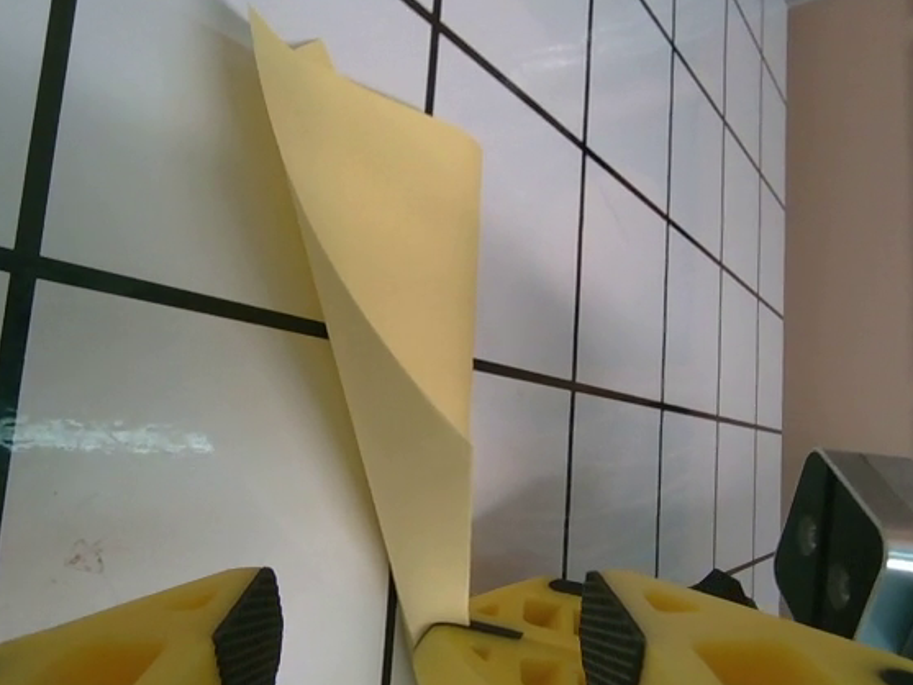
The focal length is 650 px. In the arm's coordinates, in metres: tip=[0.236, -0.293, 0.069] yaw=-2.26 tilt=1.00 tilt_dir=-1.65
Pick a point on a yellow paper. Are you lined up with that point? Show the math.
Yellow paper: at (382, 174)
Going straight down, the gripper lands at: (193, 538)
Gap right in the picture ≈ 0.053 m
Gap up in the picture ≈ 0.088 m
Picture right, in the arm's axes = (cos(yaw), sin(yaw)) = (cos(-2.26), sin(-2.26)) = (-0.636, -0.772)
Picture up, in the arm's axes = (-sin(yaw), cos(yaw)) = (0.772, -0.636)
Move = gap right · picture right + gap up · picture up = 0.053 · (-0.636, -0.772) + 0.088 · (0.772, -0.636) = (0.034, -0.097) m
Target = tip + move = (0.236, -0.293) + (0.034, -0.097) = (0.270, -0.390) m
Length of the move = √(0.034² + (-0.097)²) = 0.103 m
Lined up (within 0.02 m)? 0.103 ≥ 0.02, so no
